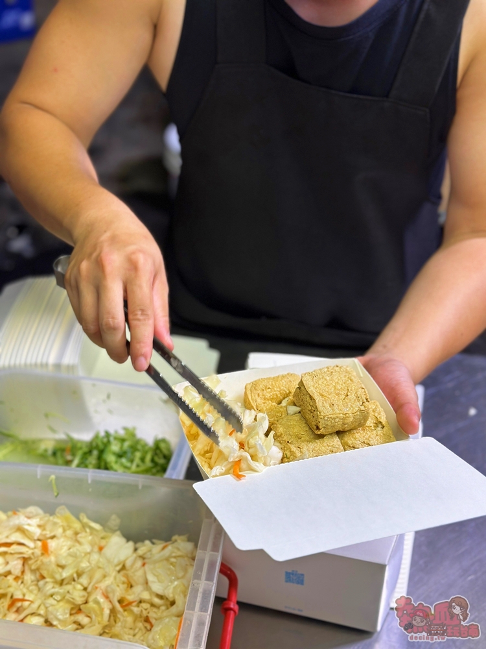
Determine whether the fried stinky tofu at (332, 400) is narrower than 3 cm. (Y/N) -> N
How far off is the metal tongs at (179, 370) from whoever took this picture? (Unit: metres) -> Approximately 0.803 m.
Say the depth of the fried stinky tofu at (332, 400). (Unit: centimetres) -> Close to 77.7 cm.
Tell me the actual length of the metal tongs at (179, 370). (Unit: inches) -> I'd guess 8.7 in.
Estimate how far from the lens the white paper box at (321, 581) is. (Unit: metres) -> Its depth is about 0.793 m.
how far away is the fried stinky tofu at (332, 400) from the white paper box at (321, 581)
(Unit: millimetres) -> I get 160 mm.
